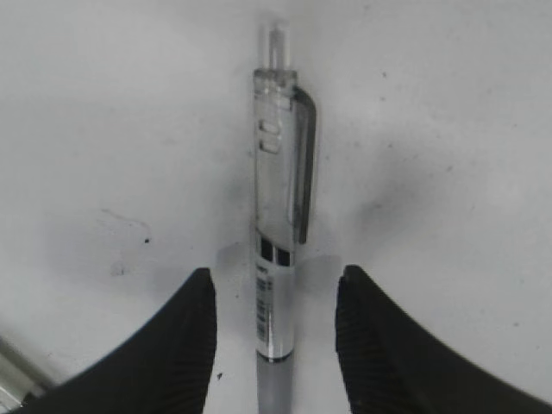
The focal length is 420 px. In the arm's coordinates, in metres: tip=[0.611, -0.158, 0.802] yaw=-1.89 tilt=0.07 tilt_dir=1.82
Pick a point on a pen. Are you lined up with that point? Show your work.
Pen: at (278, 216)
Where the gripper would land: (273, 278)
Error right in the image ≈ 0.001 m
Error up in the image ≈ 0.022 m
Image right, in the arm's axes = (cos(yaw), sin(yaw)) = (cos(-1.89), sin(-1.89)) = (-0.314, -0.949)
Image up, in the arm's axes = (-sin(yaw), cos(yaw)) = (0.949, -0.314)
Move = error right × image right + error up × image up = 0.001 × (-0.314, -0.949) + 0.022 × (0.949, -0.314) = (0.021, -0.008) m
Target = tip + move = (0.611, -0.158) + (0.021, -0.008) = (0.632, -0.166) m
Length of the move = √(0.021² + (-0.008)²) = 0.022 m
Lined up (within 0.02 m)? 0.022 ≥ 0.02, so no
